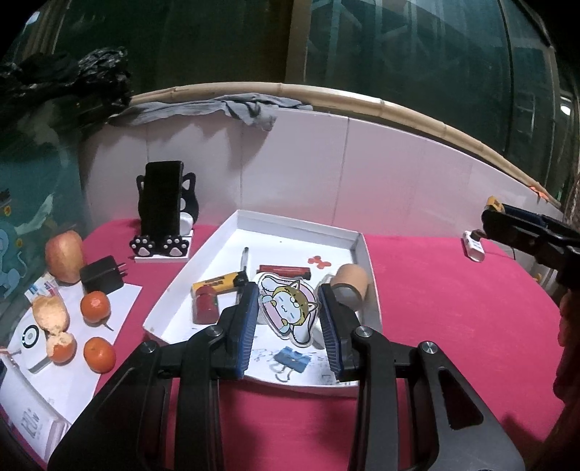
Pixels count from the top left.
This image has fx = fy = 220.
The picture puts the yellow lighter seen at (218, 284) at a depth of 28.4 cm.
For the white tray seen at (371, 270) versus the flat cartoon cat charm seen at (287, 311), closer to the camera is the flat cartoon cat charm.
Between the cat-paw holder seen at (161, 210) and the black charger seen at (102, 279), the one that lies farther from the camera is the cat-paw holder.
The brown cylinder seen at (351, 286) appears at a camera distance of 26.8 cm.
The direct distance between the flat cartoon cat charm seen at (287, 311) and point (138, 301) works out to 25.4 cm.
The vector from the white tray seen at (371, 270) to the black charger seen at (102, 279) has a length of 39.5 cm.
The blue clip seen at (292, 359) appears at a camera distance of 21.2 cm.
